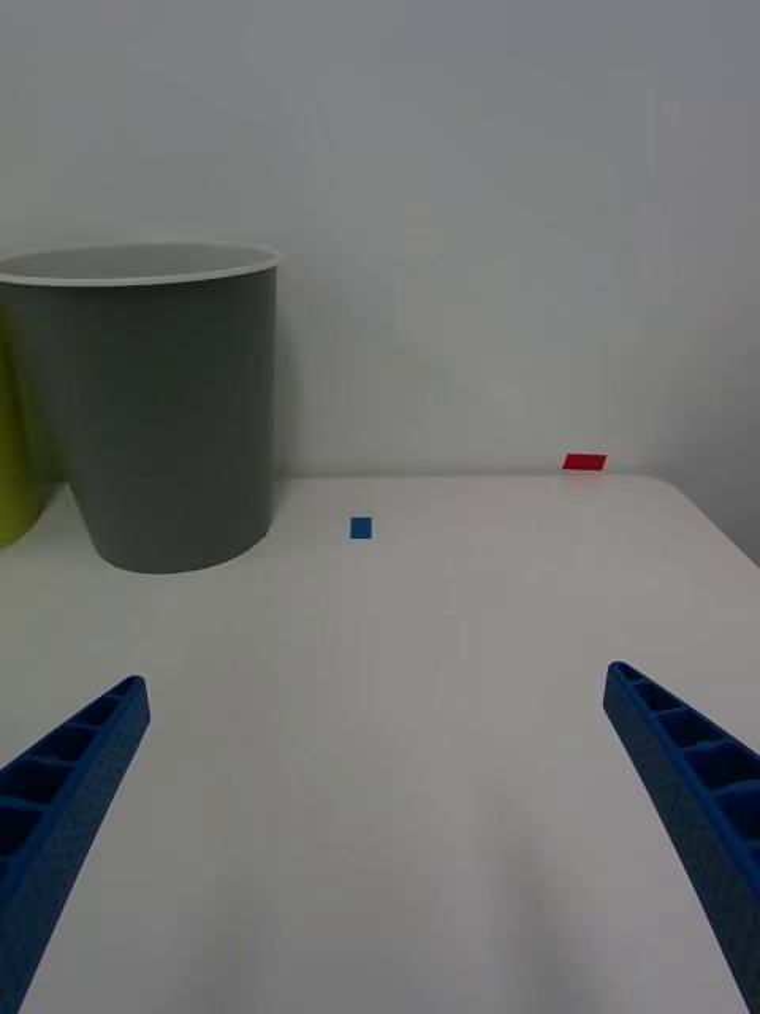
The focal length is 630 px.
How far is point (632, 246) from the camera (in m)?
0.524
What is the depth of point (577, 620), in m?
0.439
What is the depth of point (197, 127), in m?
0.513
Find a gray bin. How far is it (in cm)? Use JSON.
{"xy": [157, 396], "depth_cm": 43.4}
